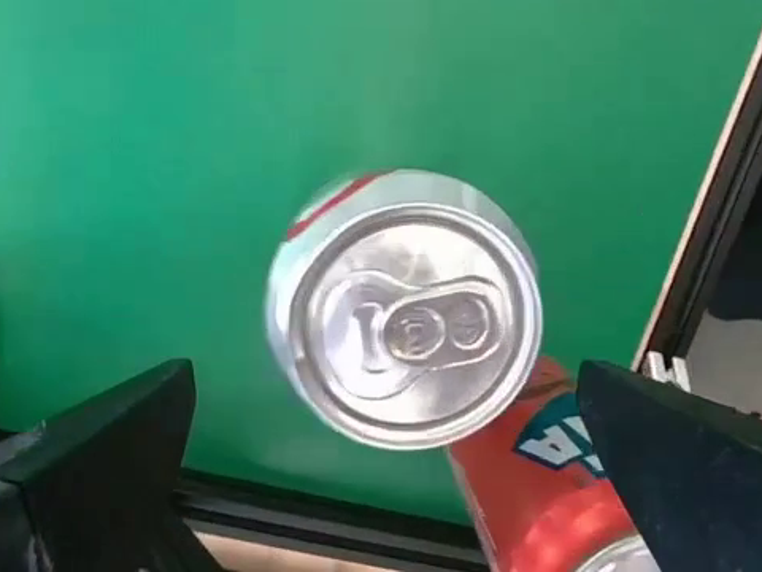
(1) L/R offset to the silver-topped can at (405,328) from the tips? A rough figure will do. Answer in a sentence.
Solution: To line the gripper up with the silver-topped can at (405,328), it needs to move 3 mm right.
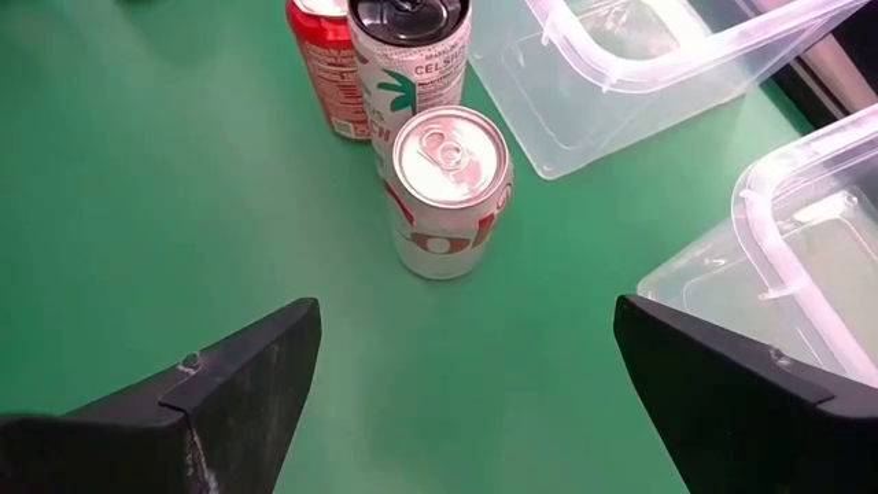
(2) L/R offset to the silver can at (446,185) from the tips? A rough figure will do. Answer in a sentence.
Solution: To line the gripper up with the silver can at (446,185), it needs to move 7 mm left.
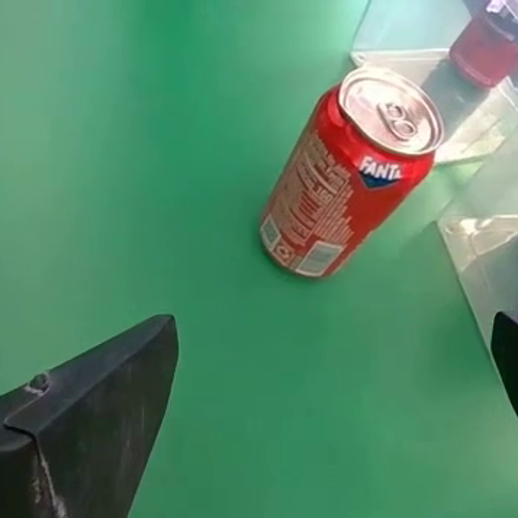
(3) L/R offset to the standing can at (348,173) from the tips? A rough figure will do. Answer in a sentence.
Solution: To line the gripper up with the standing can at (348,173), it needs to move 11 mm right.
